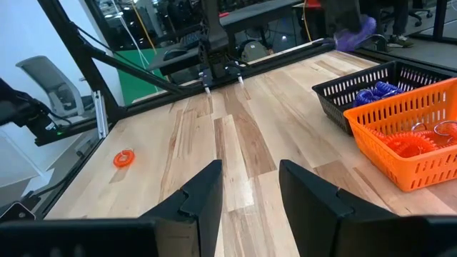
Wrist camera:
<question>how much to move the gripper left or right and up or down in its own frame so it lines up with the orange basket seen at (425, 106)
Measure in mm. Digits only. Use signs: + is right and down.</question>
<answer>(+244, +22)</answer>
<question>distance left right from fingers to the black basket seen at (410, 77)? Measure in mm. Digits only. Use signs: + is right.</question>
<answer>+274</answer>
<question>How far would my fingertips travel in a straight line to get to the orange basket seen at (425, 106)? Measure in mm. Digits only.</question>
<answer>317</answer>
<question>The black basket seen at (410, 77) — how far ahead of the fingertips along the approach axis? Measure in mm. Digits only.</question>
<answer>280</answer>
